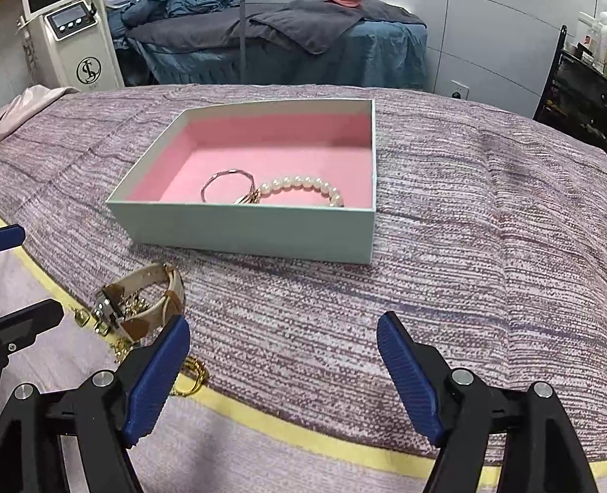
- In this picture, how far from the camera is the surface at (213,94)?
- The depth of the surface at (213,94) is 42.6 cm.
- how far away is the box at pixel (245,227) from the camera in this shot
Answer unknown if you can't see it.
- The camera sees the box at pixel (245,227) at a depth of 19.0 cm.
